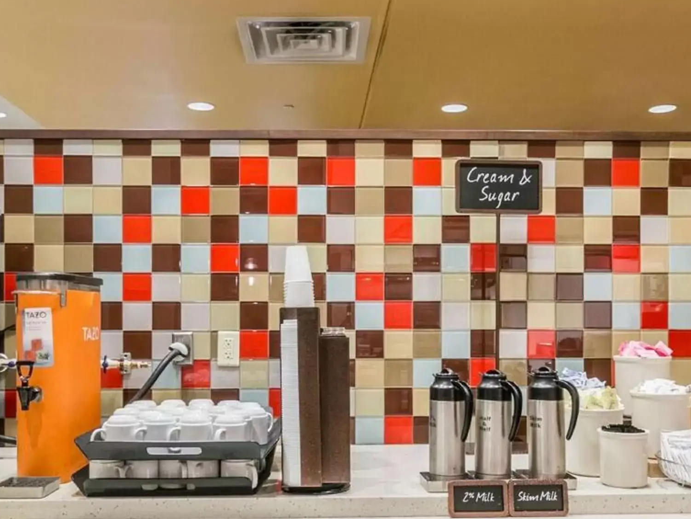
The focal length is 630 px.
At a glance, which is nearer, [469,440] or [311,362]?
[311,362]

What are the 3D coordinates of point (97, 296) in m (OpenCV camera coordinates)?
(-0.69, 0.11, 1.74)

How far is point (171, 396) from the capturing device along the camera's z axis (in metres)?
2.01

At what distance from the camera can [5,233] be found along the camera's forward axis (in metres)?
2.05

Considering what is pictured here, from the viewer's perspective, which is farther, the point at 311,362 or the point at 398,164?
the point at 398,164

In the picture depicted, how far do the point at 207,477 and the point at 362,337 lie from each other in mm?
769

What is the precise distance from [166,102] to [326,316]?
8.92 ft

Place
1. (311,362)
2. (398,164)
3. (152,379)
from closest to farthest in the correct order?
(311,362), (152,379), (398,164)

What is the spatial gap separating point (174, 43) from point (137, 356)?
194 cm

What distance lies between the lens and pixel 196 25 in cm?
314

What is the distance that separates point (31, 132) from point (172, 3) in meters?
1.17

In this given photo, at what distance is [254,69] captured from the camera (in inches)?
144

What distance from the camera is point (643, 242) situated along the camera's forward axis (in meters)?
2.11

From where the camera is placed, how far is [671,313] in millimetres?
2096

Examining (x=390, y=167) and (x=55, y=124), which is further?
(x=55, y=124)

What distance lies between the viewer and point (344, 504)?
142cm

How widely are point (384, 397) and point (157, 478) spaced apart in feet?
2.75

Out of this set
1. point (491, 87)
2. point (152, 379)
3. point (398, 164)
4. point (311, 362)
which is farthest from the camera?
point (491, 87)

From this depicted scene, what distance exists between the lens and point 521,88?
3.97m

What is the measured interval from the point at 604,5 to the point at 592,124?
6.00 ft

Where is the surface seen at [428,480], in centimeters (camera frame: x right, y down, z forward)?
(20, 54, 149)

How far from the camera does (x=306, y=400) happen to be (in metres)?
1.46

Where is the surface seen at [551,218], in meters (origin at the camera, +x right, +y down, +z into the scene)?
(0.67, -0.13, 2.10)
